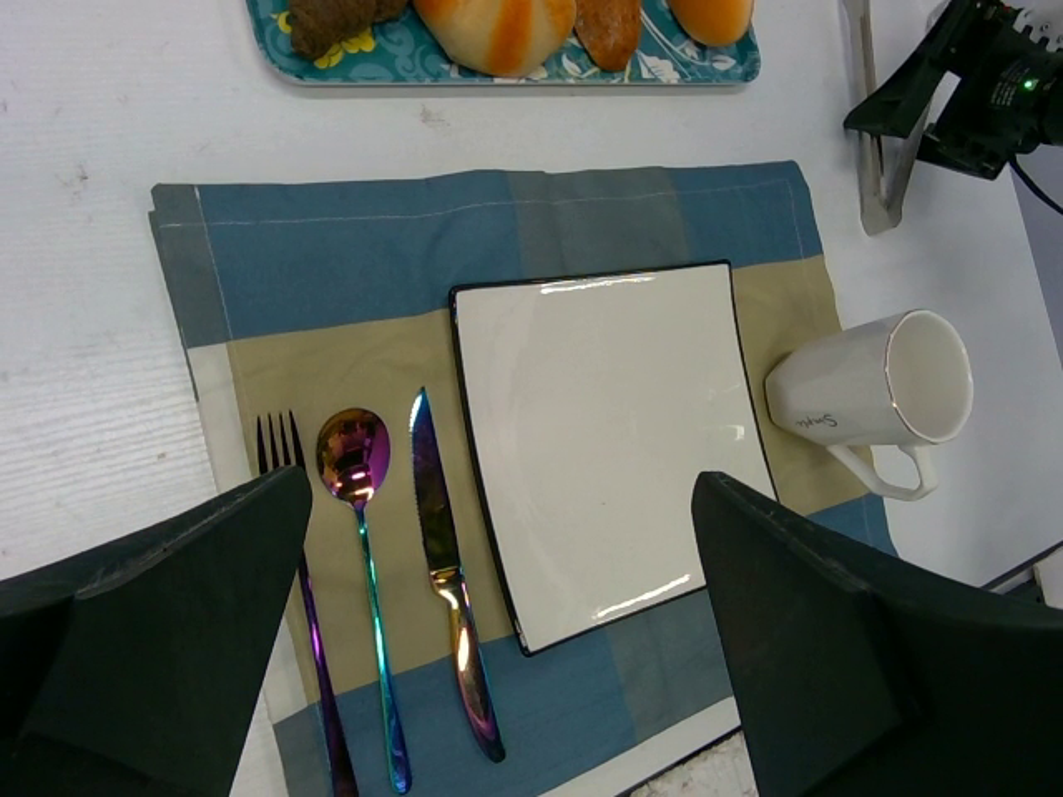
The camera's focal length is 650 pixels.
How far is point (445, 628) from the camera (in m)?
0.37
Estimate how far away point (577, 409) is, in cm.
40.5
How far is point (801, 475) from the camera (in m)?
0.48
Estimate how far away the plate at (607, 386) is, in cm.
41.4
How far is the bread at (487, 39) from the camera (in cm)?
41.1
